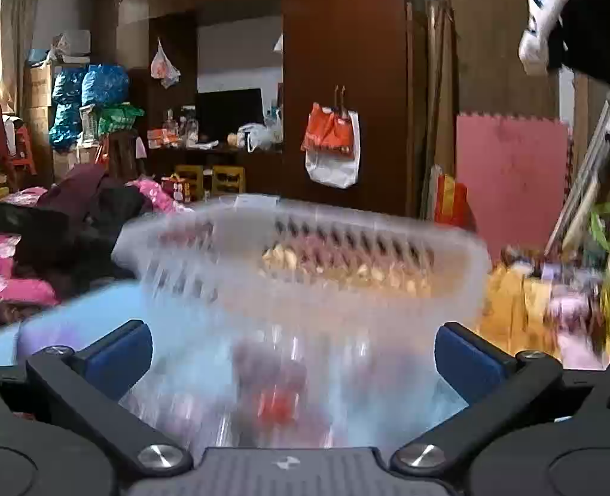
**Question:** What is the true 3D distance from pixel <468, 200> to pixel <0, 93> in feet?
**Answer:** 12.1

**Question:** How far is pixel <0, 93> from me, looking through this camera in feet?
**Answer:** 9.6

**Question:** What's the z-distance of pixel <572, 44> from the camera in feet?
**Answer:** 3.1

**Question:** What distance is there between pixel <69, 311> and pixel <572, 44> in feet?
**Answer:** 4.1

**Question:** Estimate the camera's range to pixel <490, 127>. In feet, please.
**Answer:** 8.2

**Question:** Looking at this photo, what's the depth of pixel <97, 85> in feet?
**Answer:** 9.3

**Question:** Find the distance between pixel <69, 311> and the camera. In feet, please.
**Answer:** 1.6

